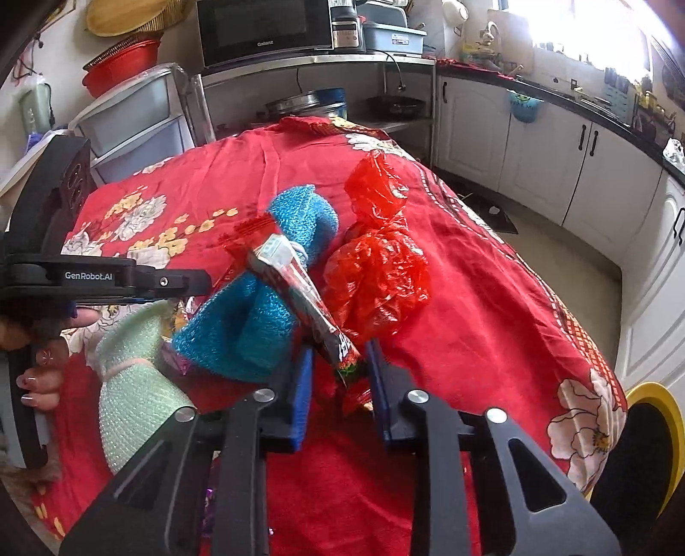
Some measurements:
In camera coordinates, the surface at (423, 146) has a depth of 1358 mm.
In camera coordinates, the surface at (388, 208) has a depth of 178 mm.
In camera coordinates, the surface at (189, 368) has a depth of 137 mm.
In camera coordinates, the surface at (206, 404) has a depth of 132 mm.
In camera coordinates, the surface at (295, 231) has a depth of 163 mm.
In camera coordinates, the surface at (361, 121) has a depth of 1113 mm.
